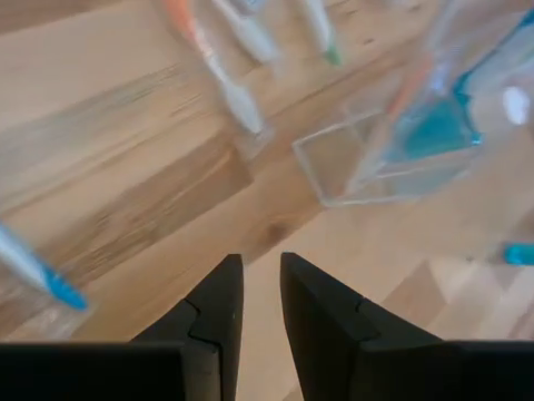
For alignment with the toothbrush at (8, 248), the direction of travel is left.
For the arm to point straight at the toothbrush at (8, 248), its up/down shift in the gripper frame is 25 millimetres down.
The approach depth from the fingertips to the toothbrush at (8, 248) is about 60 millimetres.
